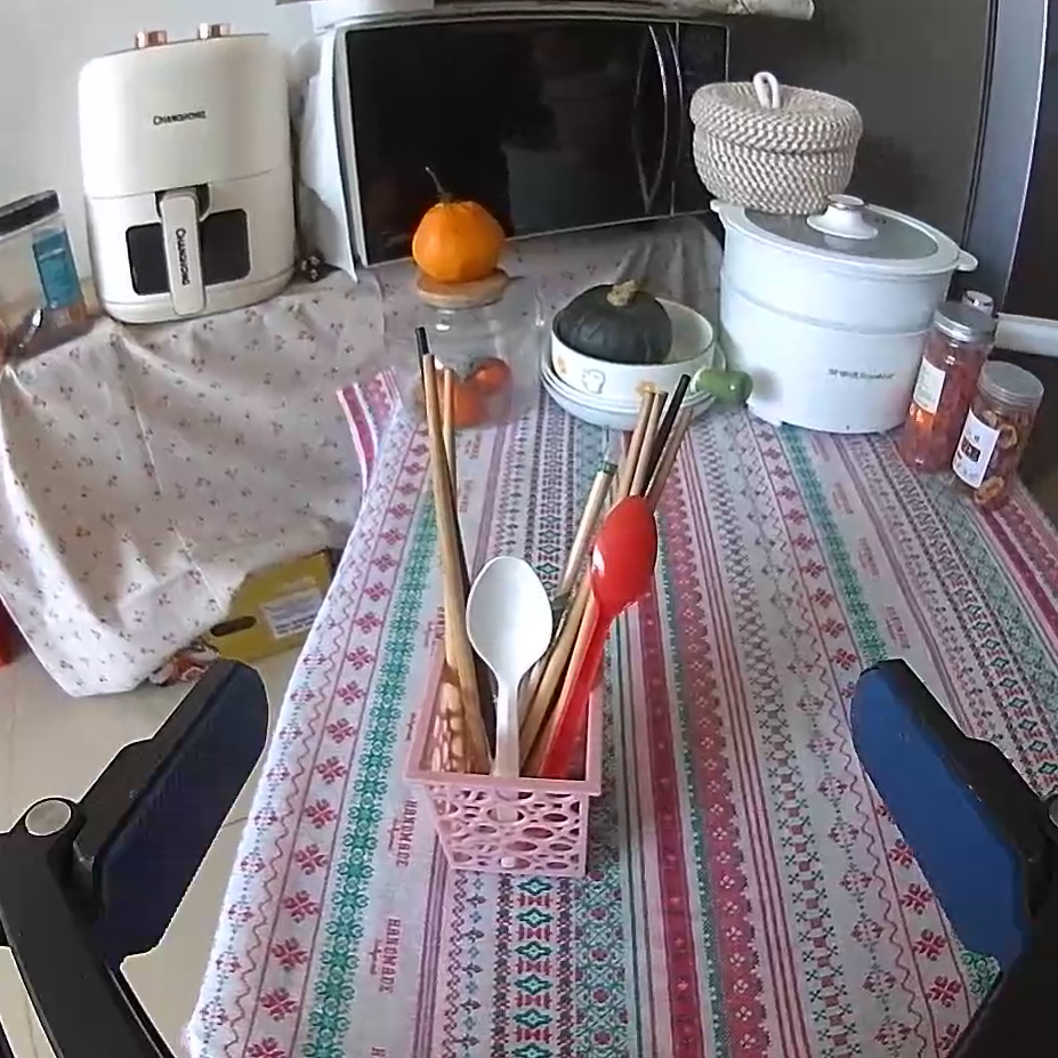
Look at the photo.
1. Would the dark squash located at (619, 324) lead if the white spoon located at (511, 613) and the dark squash located at (619, 324) got reeled in toward the camera together?
No.
2. If an object sitting exactly at the photo's centre swapped places with the woven basket located at (770, 144), which way would the woven basket located at (770, 144) move, right or left?
Left.
